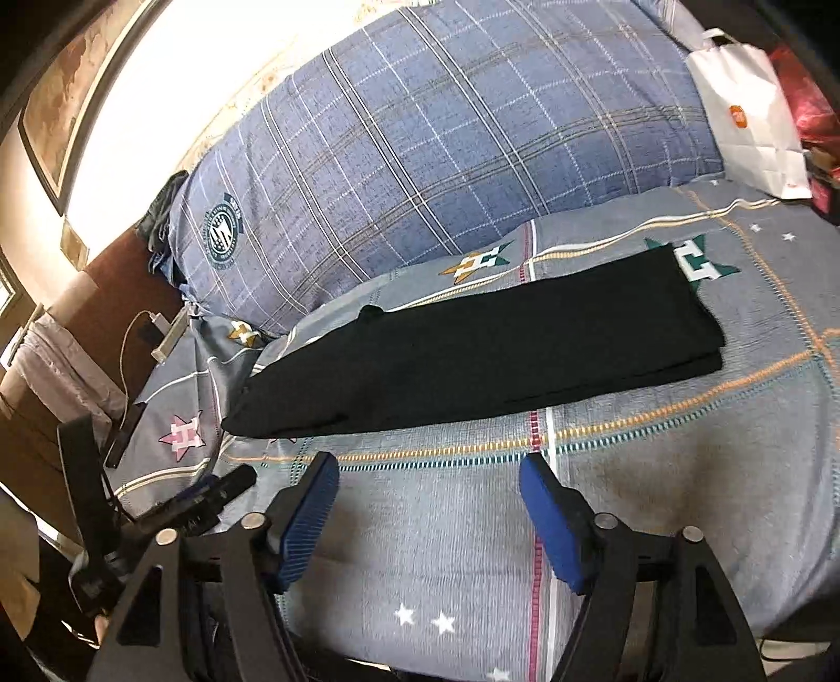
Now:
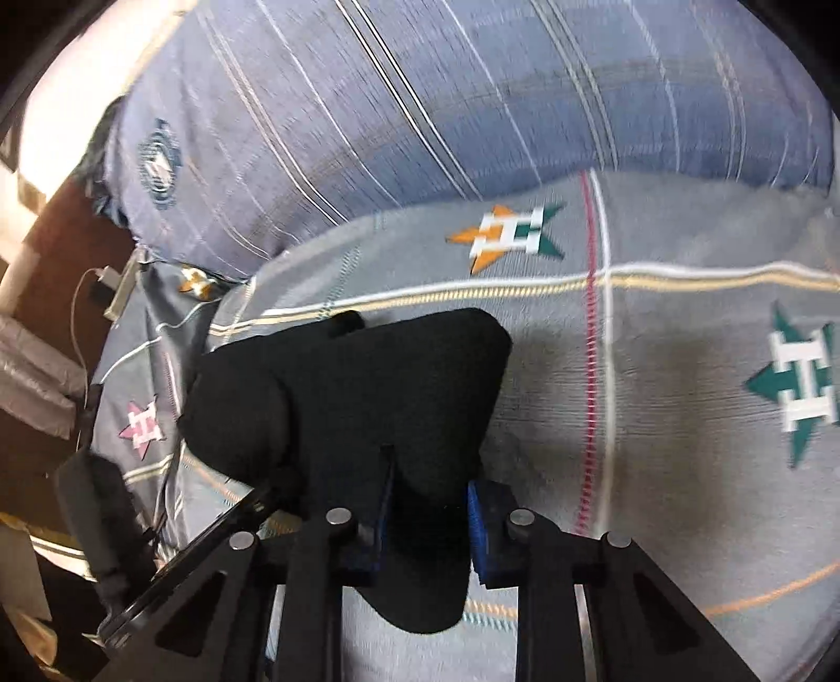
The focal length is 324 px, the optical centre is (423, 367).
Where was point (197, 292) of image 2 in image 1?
[243, 340]
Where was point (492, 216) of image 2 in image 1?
[468, 258]
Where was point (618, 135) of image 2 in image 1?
[543, 189]
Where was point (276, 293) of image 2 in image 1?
[315, 331]
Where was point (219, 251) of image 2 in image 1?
[266, 306]
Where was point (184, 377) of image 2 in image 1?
[229, 397]
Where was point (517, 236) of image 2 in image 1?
[483, 262]
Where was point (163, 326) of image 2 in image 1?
[213, 358]
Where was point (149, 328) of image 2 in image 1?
[198, 362]
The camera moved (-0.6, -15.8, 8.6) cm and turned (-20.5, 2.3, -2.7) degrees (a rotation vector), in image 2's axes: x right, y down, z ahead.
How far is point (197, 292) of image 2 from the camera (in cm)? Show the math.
In image 1: (243, 340)
Lens distortion: too large to triangulate
Depth by eye ≈ 46.5 cm
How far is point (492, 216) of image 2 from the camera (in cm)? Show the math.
In image 1: (468, 258)
Lens distortion: too large to triangulate
Depth by eye ≈ 27.5 cm
